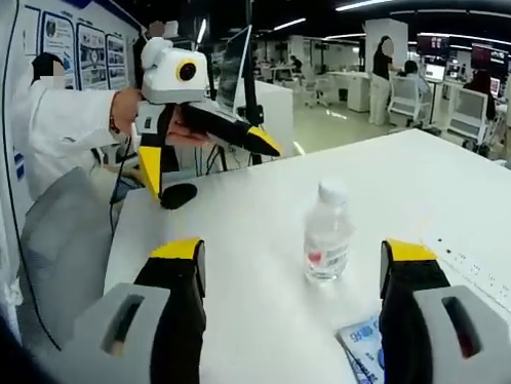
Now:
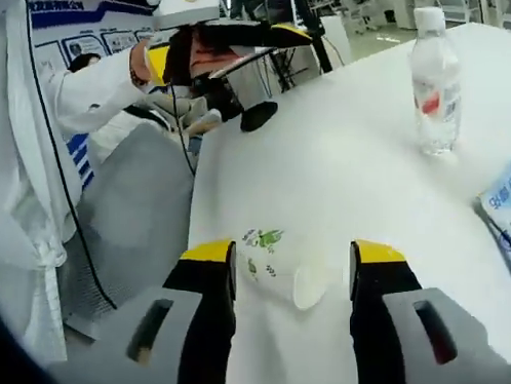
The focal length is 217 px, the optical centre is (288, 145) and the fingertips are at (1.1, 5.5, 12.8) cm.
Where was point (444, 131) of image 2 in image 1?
[327, 270]
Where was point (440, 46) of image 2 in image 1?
[336, 214]
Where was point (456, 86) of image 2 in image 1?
[342, 248]
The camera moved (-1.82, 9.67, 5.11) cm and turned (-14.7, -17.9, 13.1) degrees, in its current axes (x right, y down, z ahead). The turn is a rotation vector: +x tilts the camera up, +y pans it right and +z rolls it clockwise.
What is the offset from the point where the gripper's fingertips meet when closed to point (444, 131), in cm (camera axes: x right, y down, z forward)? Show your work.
Same point in image 1: (327, 270)
Lens distortion: too large to triangulate
Estimated depth ≈ 19.7 cm
Right of the camera ≈ 17.5 cm
Down from the camera ≈ -1.5 cm
From the fingertips = (right, down, depth) − fingertips = (17.5, -1.5, 19.7) − (1.1, 5.5, 12.8) = (16.4, -7.0, 6.9) cm
Between the fingers? no
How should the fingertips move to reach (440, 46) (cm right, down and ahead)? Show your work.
Same point in image 1: (336, 214)
Lens distortion: too large to triangulate
Estimated depth ≈ 15.1 cm
Right of the camera ≈ 14.3 cm
Down from the camera ≈ -9.3 cm
From the fingertips = (right, down, depth) − fingertips = (14.3, -9.3, 15.1) − (1.1, 5.5, 12.8) = (13.2, -14.8, 2.3) cm
Between the fingers? no
